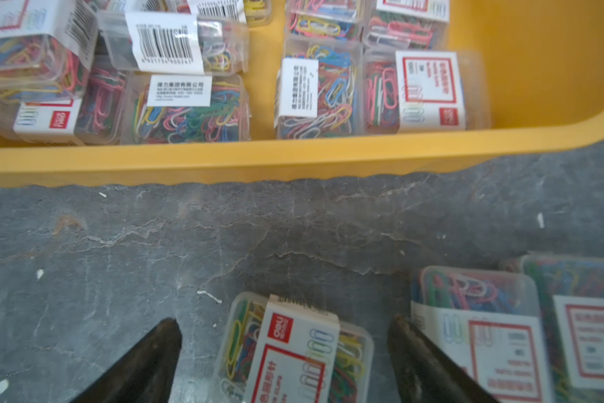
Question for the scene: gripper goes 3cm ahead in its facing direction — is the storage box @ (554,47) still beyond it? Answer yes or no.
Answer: Yes.
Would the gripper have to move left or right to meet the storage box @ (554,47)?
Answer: Right.
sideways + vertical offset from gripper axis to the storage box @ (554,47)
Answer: 13.0cm to the right / 9.5cm up.
